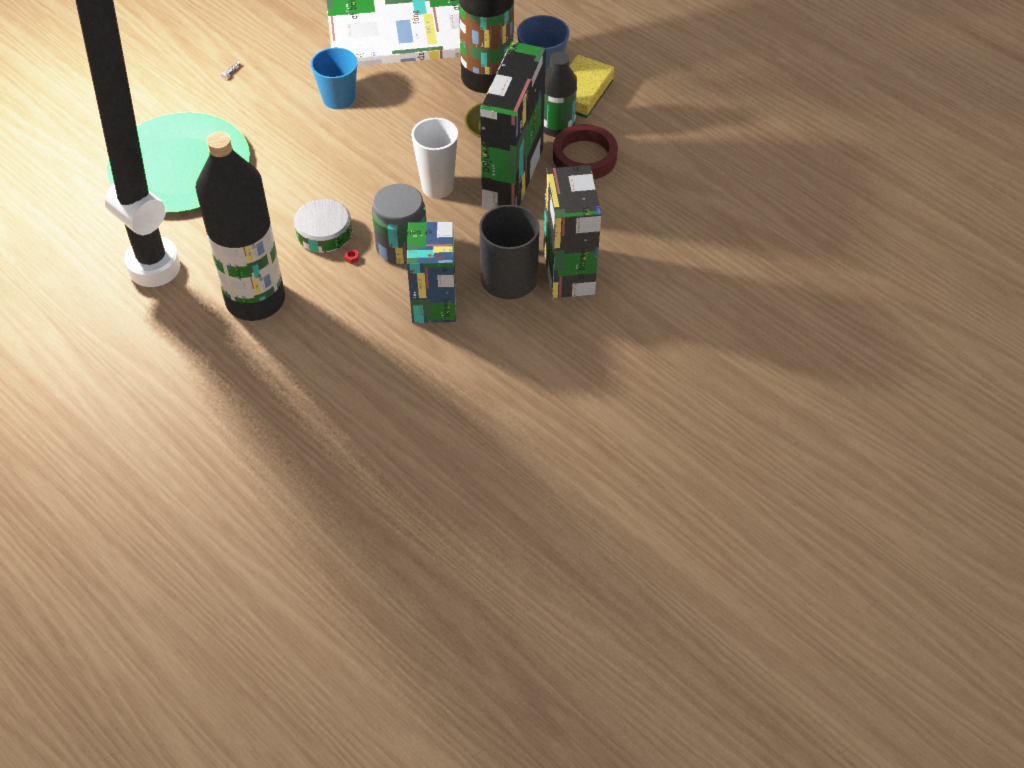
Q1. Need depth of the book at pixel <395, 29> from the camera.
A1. 230 centimetres

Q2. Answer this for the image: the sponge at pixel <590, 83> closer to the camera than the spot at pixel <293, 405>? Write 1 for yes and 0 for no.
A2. 0

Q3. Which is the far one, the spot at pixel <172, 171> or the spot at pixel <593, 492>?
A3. The spot at pixel <172, 171>

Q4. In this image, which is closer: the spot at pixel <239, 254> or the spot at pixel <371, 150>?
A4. The spot at pixel <239, 254>

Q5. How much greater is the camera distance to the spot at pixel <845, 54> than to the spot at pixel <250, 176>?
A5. 53 centimetres

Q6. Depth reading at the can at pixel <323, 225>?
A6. 201 centimetres

